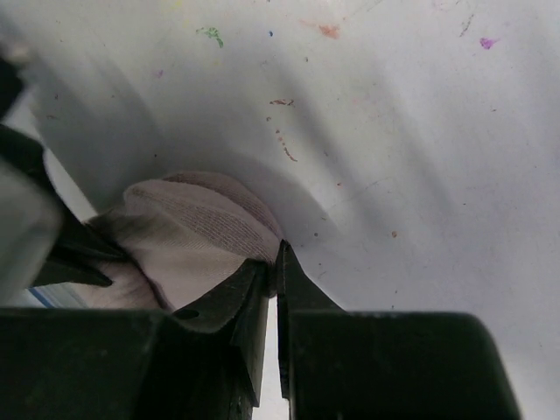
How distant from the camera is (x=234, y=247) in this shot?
14.1 centimetres

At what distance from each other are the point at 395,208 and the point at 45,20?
15.5 cm

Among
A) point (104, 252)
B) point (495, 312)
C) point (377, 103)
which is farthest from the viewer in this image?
point (104, 252)

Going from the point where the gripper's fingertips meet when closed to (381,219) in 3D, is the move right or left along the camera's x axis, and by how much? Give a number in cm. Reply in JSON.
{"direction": "right", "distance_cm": 4.0}

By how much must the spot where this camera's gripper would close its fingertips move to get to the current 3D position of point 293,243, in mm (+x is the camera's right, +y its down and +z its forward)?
(8, -3, 2)

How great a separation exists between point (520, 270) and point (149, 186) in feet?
0.477

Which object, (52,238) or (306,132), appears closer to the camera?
(306,132)

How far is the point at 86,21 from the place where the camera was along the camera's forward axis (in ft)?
0.423

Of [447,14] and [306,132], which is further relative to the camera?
[306,132]

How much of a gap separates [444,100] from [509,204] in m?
0.039

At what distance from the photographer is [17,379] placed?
30 millimetres

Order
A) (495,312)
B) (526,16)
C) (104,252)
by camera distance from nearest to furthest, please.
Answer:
(526,16) < (495,312) < (104,252)

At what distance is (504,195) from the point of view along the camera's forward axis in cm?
10.5

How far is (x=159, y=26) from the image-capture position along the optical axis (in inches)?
4.66

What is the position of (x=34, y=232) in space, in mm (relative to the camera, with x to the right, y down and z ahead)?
(-96, 9, 130)

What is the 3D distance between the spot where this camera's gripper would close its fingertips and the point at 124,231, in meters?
0.091

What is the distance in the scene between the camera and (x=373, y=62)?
9.9 cm

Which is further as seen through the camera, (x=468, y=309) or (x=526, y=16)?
(x=468, y=309)

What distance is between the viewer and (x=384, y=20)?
92mm

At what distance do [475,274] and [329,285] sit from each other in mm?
60

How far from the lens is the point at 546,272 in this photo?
0.113 metres

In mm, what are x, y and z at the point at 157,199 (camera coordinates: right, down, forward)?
(-55, -4, 145)

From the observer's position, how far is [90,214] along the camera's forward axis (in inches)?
7.95

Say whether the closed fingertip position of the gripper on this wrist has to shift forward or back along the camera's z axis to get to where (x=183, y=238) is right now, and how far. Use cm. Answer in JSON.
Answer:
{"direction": "forward", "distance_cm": 2.2}

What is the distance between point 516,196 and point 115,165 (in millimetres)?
168

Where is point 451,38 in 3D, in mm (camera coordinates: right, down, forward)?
(43, -44, 88)
